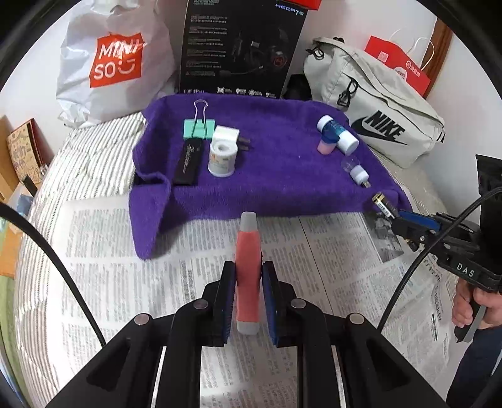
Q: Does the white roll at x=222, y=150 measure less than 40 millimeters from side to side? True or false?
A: True.
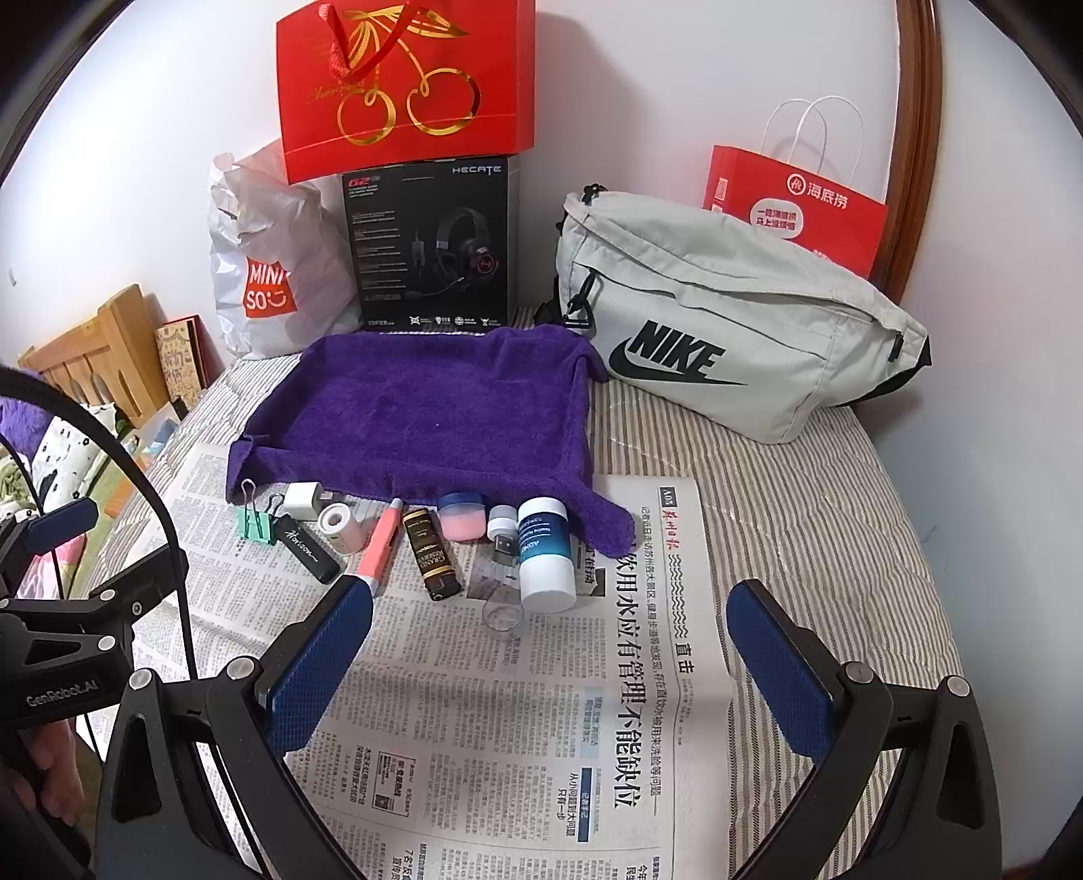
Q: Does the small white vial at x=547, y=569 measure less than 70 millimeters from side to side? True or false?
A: True.
